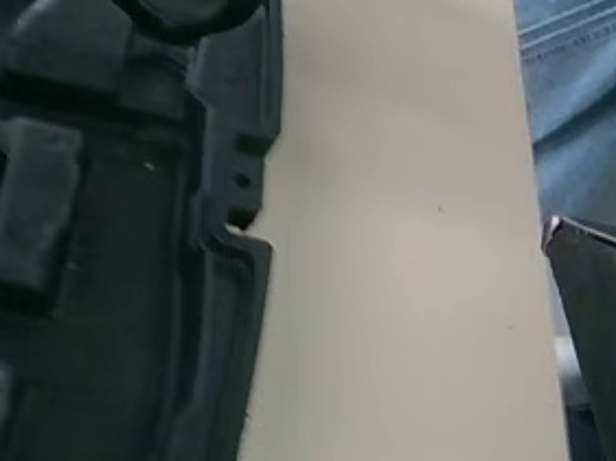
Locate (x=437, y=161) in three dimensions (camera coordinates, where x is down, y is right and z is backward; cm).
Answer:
(-2.4, 4.3, -30.4)

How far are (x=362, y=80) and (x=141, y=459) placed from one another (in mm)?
167

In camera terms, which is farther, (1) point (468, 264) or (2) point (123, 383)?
(1) point (468, 264)

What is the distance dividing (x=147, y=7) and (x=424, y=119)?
0.104 m

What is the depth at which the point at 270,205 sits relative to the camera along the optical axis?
0.887 ft

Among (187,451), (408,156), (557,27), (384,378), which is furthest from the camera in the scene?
(557,27)

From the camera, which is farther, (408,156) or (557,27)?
(557,27)

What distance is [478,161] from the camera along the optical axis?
310 mm

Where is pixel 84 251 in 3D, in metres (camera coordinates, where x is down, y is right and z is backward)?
(0.006, -0.061, -0.232)

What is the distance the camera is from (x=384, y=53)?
0.328 m

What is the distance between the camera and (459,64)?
1.105 ft

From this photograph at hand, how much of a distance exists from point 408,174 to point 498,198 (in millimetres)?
32

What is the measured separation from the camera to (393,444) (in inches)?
9.33

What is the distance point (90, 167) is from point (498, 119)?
0.154m

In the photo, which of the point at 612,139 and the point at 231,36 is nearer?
the point at 231,36

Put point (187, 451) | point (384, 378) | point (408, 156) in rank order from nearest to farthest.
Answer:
point (187, 451), point (384, 378), point (408, 156)

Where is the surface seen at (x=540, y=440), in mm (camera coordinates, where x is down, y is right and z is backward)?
(58, 64, -252)

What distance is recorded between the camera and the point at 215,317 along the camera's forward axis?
21.3 cm

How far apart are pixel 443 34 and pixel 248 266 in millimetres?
164

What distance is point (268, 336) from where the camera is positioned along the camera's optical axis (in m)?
0.244

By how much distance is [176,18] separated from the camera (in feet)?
0.925

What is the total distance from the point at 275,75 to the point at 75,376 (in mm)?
110

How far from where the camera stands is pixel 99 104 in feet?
0.843
